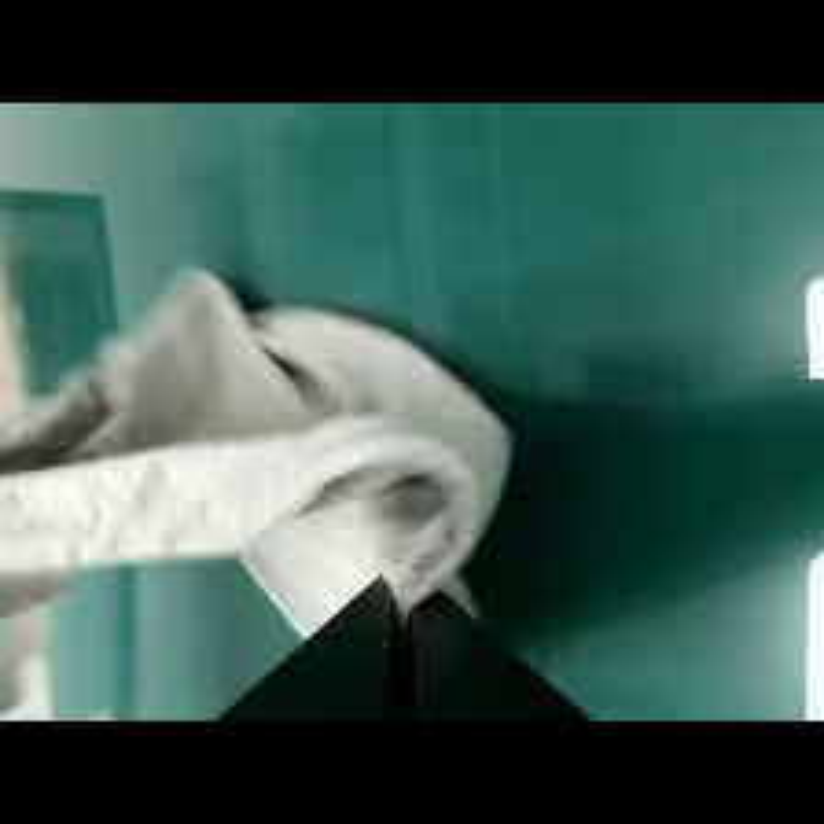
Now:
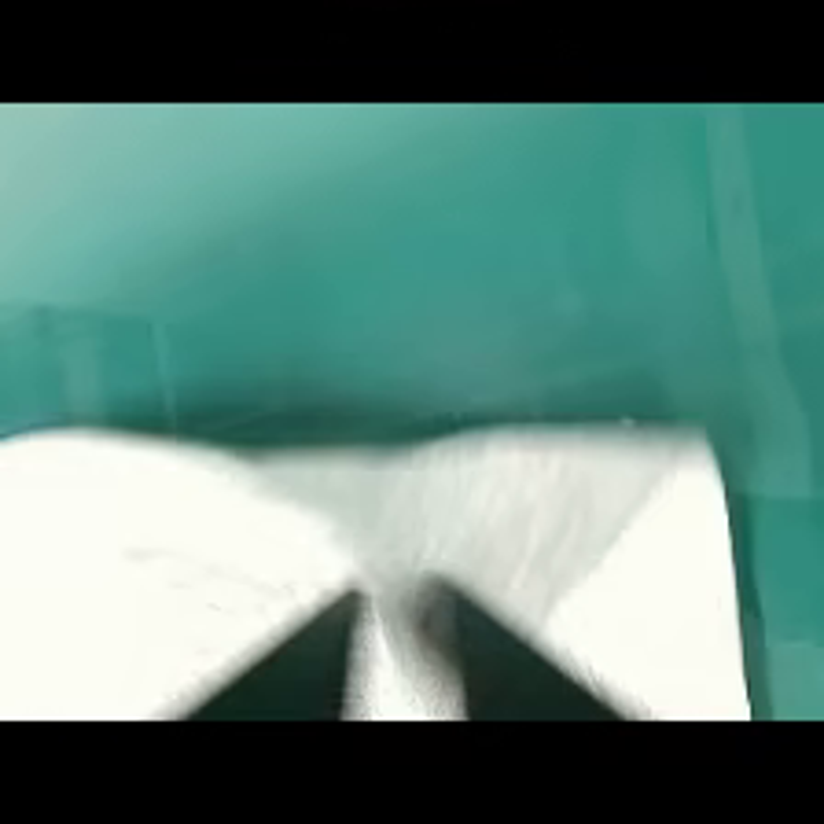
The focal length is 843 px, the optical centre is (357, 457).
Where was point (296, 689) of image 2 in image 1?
on the gripper
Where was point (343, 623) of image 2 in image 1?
on the gripper
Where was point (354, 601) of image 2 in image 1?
on the gripper
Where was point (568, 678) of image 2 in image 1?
on the gripper
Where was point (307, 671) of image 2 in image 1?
on the gripper
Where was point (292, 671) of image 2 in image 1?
on the gripper
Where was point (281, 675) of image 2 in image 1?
on the gripper
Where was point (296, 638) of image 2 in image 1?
on the gripper
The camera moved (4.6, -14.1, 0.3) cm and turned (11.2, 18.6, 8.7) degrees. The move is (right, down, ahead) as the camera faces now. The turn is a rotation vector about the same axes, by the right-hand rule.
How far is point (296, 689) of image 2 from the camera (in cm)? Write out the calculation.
Match in image 1: it moves with the camera, so can't triangulate
Depth by eye ≈ 11.6 cm
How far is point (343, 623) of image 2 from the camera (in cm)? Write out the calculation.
Match in image 1: it moves with the camera, so can't triangulate
Depth by eye ≈ 13.9 cm
